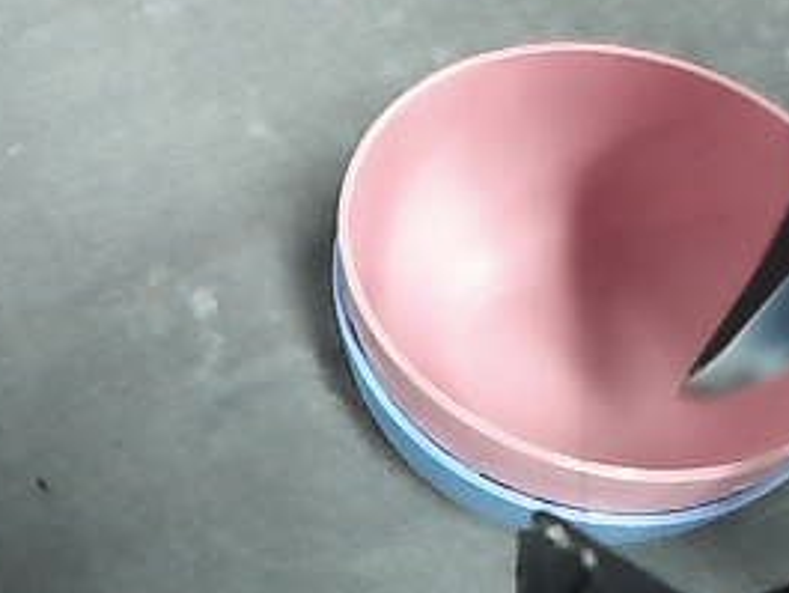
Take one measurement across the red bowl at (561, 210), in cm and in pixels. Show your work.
Actual span ≈ 15.3 cm
Opposite edges: (495, 55), (707, 502)
Span in the image = √((707 - 495)² + (502 - 55)²) = 495 px
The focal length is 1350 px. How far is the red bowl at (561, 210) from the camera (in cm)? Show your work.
Distance from the camera = focal length · actual span / span in the image = 1350 · 15.3 / 495 = 41.7 cm
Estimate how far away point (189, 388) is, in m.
0.46
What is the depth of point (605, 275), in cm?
45.3
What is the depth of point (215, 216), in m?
0.49
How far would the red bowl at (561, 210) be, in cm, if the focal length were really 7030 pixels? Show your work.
Distance from the camera = focal length · actual span / span in the image = 7030 · 15.3 / 495 = 217.3 cm
